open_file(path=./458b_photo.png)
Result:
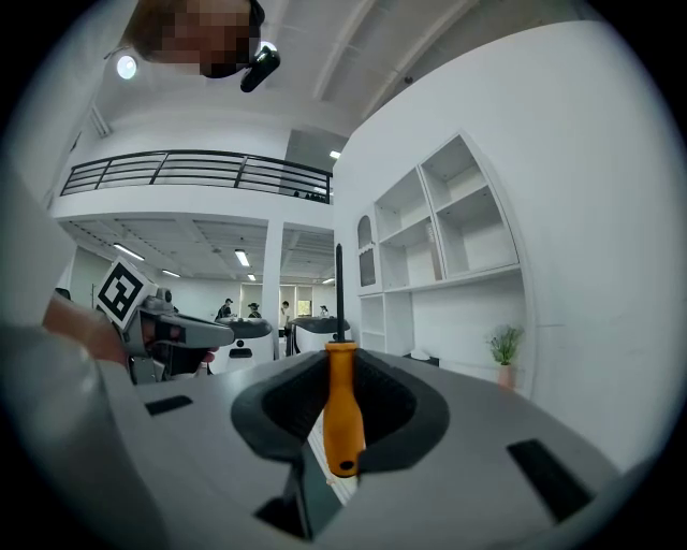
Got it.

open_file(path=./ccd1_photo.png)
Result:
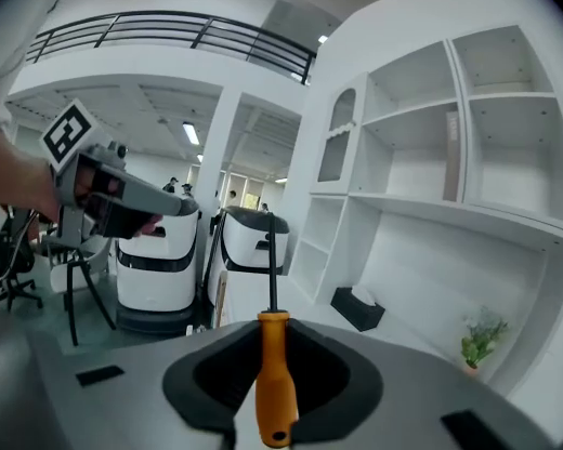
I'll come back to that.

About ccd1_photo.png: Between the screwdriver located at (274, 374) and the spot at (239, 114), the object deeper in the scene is the spot at (239, 114).
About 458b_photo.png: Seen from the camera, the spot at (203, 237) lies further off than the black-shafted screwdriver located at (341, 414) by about 2.56 m.
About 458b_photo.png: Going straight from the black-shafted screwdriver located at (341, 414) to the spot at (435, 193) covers 0.90 m.
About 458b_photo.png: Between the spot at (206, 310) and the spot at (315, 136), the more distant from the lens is the spot at (206, 310).
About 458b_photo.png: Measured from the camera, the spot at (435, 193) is 0.70 m away.
